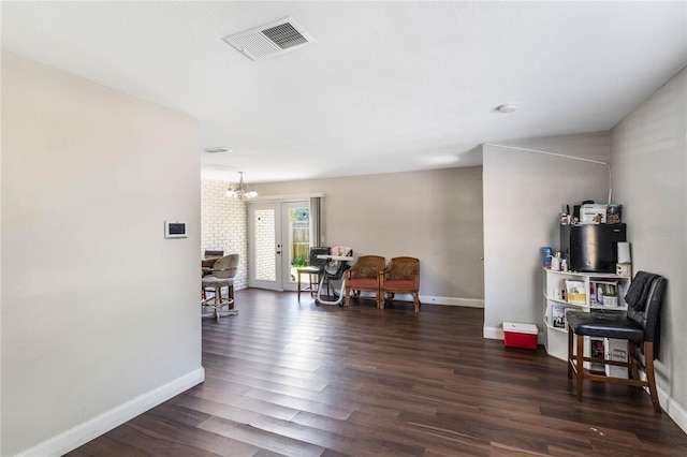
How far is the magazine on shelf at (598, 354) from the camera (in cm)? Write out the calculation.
Endpoints: (597, 339), (597, 372)
Real span ≈ 32.4 cm
Apparent span = 372 - 339 = 33 px
Focal length ≈ 330 px
Depth = focal length · real span / apparent span = 330 · 32.4 / 33 = 324.0 cm
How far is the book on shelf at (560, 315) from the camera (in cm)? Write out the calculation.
Endpoints: (559, 304), (559, 327)
Real span ≈ 25.5 cm
Apparent span = 327 - 304 = 23 px
Depth = focal length · real span / apparent span = 330 · 25.5 / 23 = 365.9 cm
